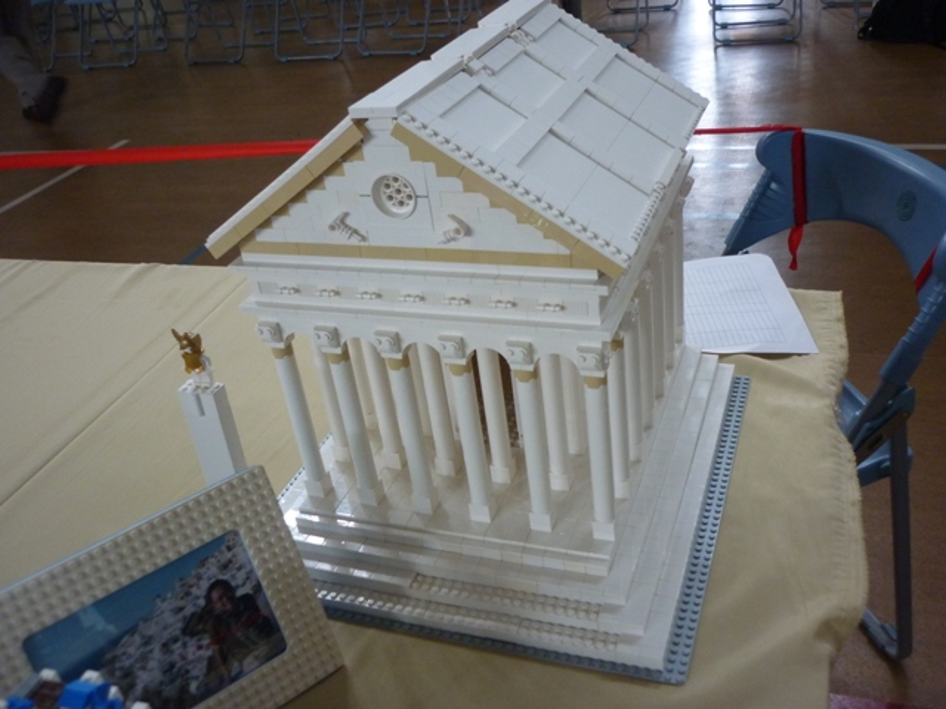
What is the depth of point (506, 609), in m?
0.772
